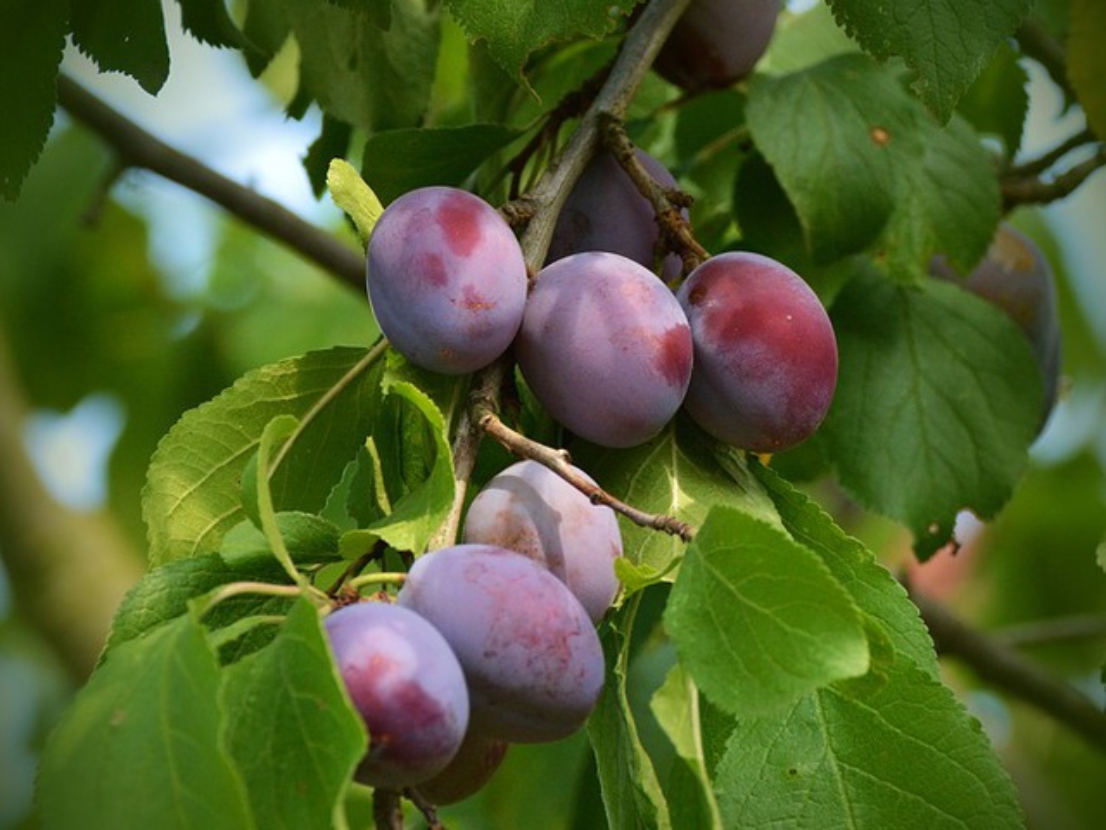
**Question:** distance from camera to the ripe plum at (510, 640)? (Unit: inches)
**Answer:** 17.3in.

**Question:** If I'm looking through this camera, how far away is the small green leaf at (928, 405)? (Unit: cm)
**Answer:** 66.6cm or so.

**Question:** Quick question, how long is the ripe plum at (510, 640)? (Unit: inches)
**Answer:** Somewhere around 1.7in.

